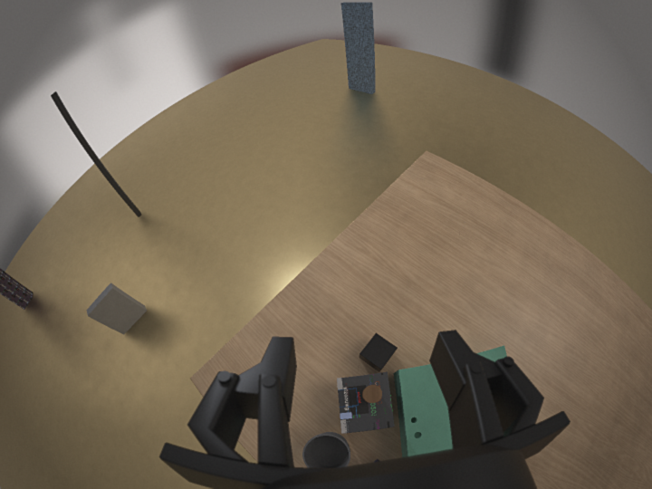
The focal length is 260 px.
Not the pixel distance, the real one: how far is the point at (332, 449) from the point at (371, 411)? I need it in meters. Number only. 0.085
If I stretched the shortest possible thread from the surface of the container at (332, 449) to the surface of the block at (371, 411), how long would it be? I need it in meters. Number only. 0.007
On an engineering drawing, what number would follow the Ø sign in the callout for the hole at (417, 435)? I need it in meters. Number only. 0.009
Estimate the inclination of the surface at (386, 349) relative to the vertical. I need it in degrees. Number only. 90
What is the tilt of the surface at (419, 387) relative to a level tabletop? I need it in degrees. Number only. 0
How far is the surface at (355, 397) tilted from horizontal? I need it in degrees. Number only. 0
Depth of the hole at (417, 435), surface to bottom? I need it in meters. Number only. 0.005
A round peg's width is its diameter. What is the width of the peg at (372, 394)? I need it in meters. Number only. 0.020
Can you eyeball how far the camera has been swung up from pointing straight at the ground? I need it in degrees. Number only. 35
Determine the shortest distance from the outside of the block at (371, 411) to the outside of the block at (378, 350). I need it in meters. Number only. 0.005
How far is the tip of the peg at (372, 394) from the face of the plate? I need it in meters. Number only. 0.034
